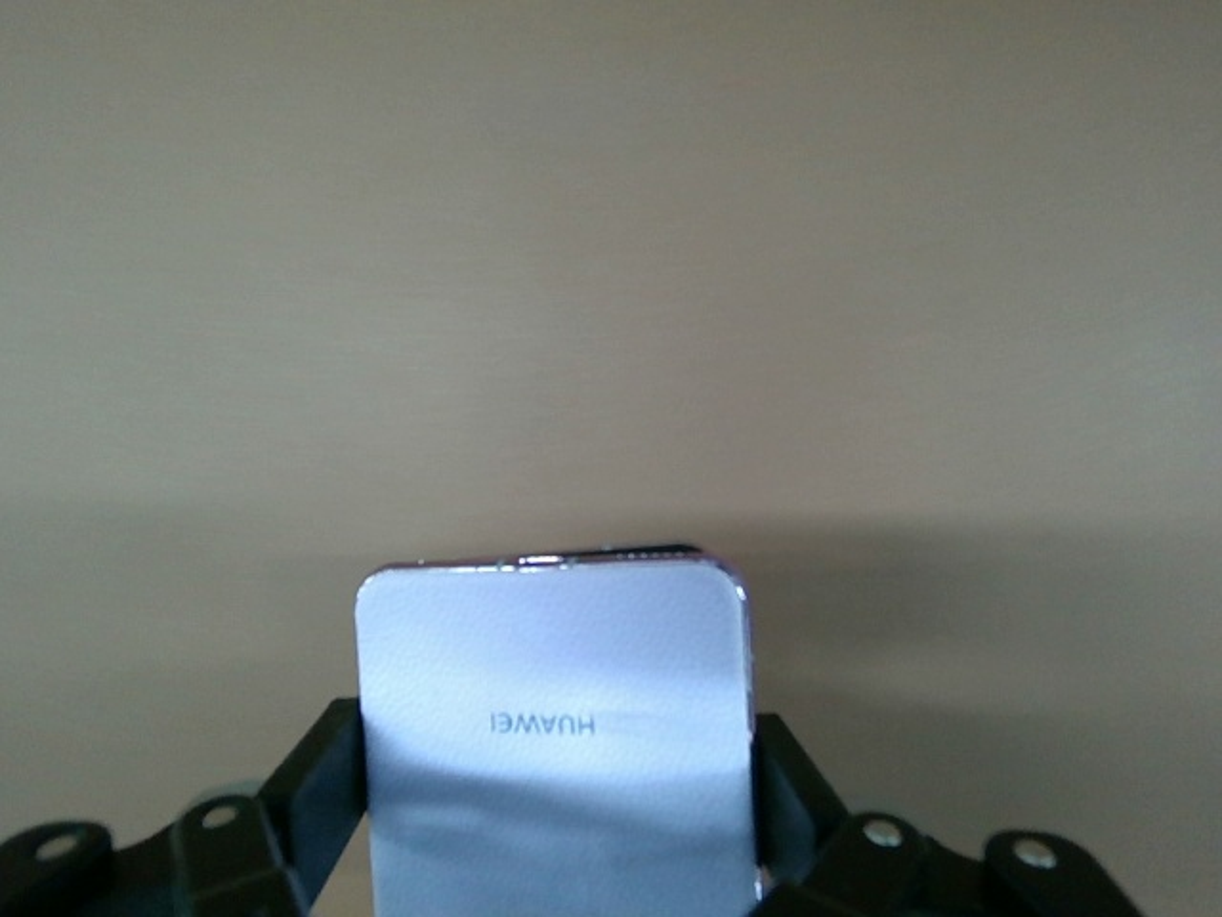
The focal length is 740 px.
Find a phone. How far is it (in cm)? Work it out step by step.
Location: (558, 715)
Edge pixels: (366, 749), (751, 729)
Size in the image = sqrt((751 - 366)^2 + (749 - 729)^2) = 386 px
Physical size: about 7.2 cm
Depth = focal length * physical size / size in the image = 740 * 7.2 / 386 = 13.8 cm
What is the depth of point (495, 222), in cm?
20.7
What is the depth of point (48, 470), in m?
0.214
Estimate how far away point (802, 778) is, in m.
0.121
